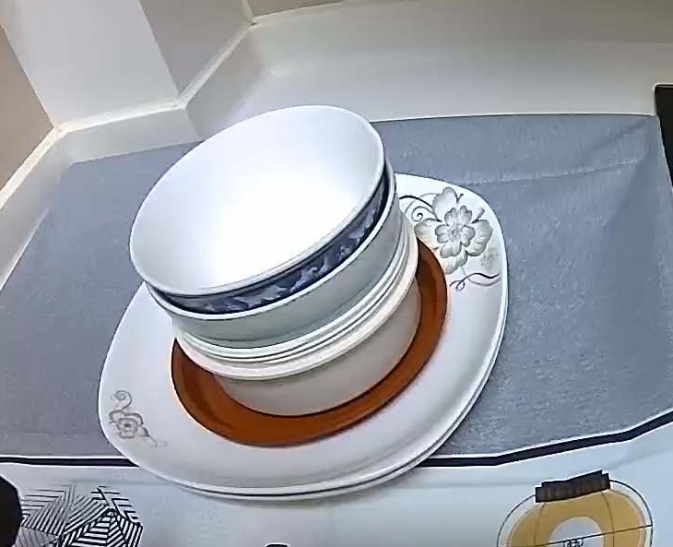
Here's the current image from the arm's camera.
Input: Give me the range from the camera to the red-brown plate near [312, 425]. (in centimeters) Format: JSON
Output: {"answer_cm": 31.0}
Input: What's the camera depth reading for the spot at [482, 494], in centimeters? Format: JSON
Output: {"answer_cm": 27.7}
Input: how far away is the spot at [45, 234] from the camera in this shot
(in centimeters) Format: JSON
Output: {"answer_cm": 53.9}
